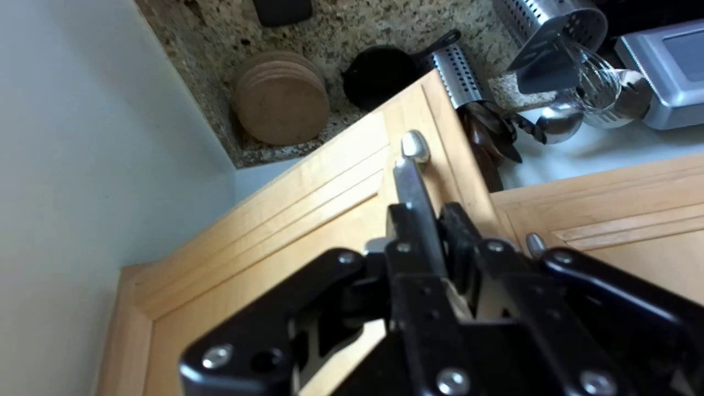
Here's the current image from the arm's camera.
From the wall at 71,137 to the handle at 410,181 it is 37 cm.
The point at 175,100 sits 65 cm from the camera.
Looking at the point at 557,251 and the handle at 410,181, what sits nearer the lens is the point at 557,251.
